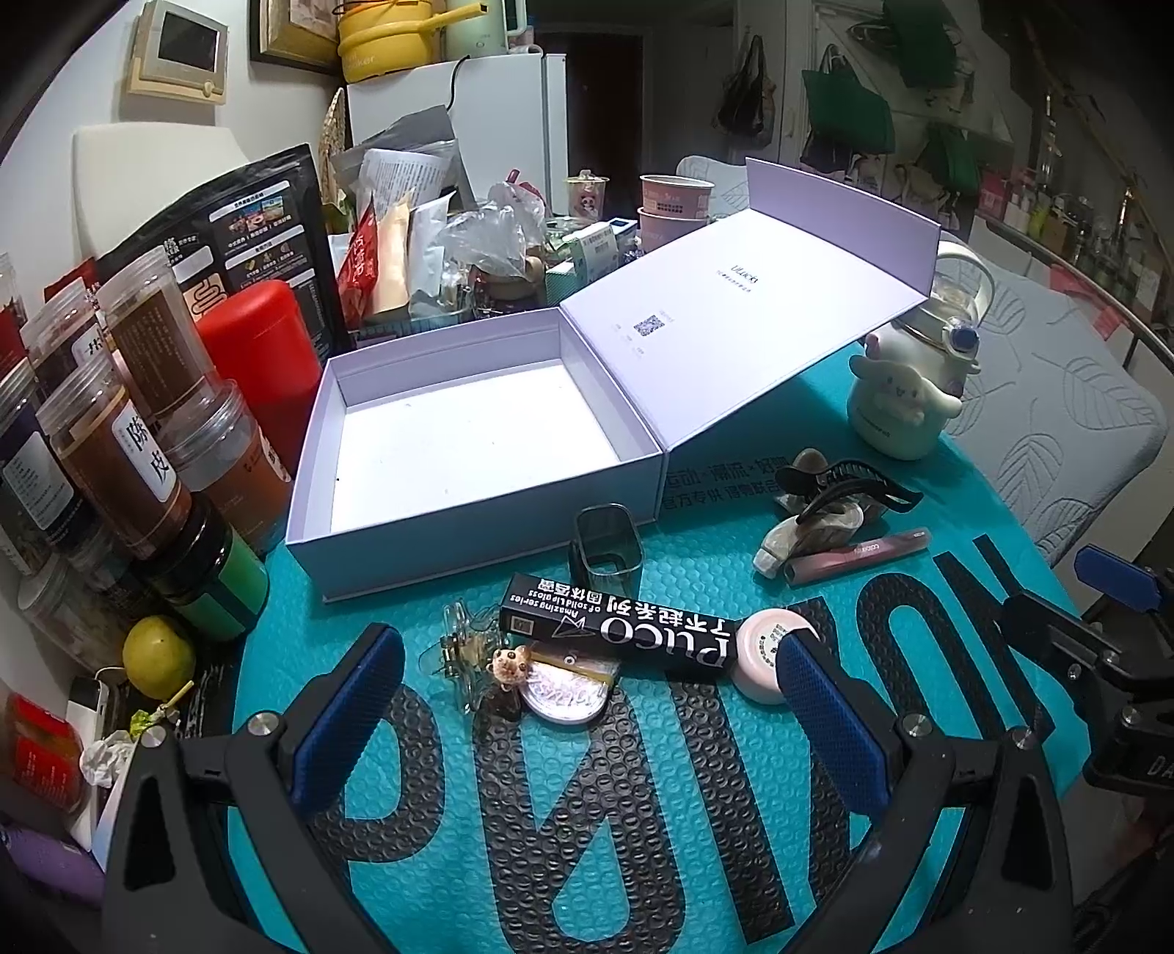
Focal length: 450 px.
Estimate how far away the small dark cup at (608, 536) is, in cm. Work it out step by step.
Real size ~ 4.8 cm
Edges: (601, 591), (613, 504)
Size in the image = sqrt((613 - 601)**2 + (591 - 504)**2) = 88 px
Distance = focal length * real size / size in the image = 450 * 4.8 / 88 = 24.5 cm
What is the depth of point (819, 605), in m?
0.242
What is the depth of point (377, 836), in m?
0.153
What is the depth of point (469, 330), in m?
0.380
